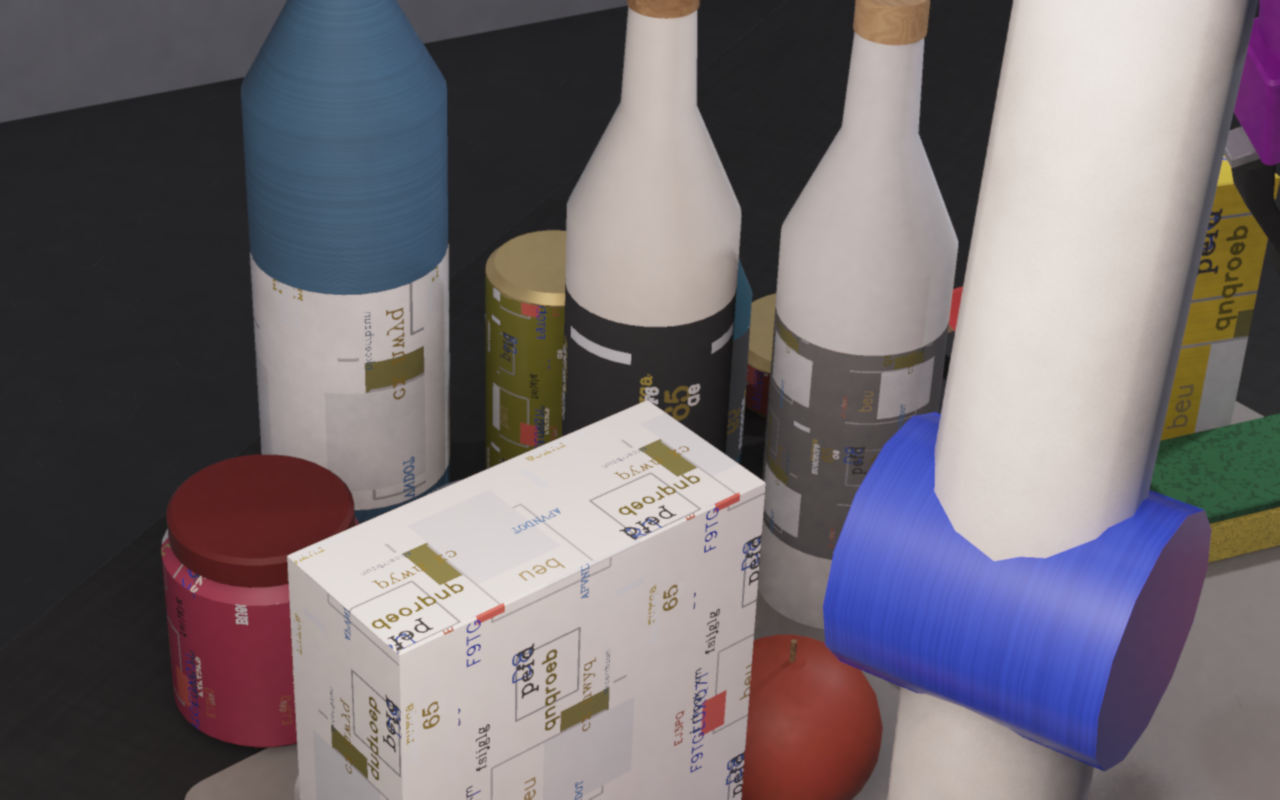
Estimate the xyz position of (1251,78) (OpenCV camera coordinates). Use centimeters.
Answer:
(23.6, -12.4, 97.4)

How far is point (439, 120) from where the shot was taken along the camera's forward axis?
107.8 centimetres

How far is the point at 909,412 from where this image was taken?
3.602ft

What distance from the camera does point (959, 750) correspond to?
0.864 metres

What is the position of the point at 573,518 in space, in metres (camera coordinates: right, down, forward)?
(-0.023, 0.041, 0.869)

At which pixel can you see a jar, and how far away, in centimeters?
(242, 589), 102.8 centimeters

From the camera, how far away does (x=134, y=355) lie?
2957 millimetres

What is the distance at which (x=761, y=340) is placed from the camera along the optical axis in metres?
1.298

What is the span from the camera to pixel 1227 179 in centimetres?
117.6

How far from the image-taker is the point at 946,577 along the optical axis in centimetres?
82.8

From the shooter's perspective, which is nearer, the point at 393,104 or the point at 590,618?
the point at 590,618

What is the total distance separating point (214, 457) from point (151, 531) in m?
1.607

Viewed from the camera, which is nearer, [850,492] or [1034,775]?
[1034,775]

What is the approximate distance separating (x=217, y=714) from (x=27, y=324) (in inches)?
79.91

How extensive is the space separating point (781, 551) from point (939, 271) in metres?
0.161

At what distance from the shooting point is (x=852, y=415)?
3.581 feet

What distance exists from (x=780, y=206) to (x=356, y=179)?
1.547 ft

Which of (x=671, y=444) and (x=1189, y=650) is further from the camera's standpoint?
(x=1189, y=650)
